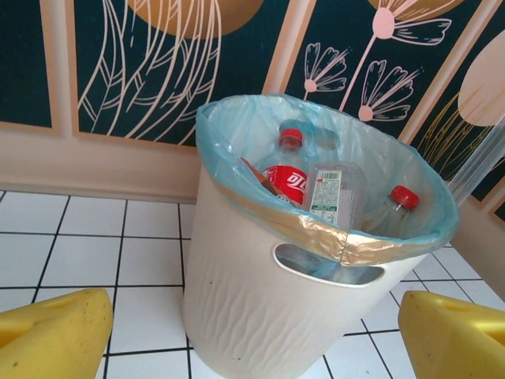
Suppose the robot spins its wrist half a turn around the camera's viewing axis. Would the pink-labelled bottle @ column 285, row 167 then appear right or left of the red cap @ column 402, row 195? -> Right
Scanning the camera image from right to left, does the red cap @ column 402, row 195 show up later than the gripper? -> No
